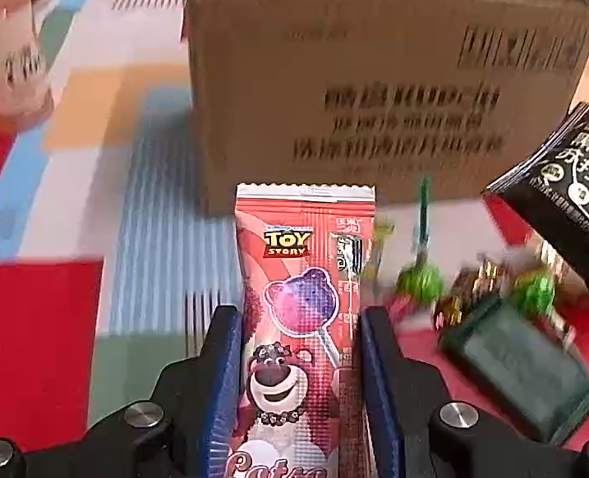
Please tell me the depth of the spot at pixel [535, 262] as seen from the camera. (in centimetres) 30.0
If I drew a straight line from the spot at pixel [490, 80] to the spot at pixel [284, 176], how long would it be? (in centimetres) 13.1
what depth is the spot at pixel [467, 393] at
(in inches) 9.4
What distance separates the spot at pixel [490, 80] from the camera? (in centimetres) 25.7
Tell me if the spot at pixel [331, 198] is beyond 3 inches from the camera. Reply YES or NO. YES
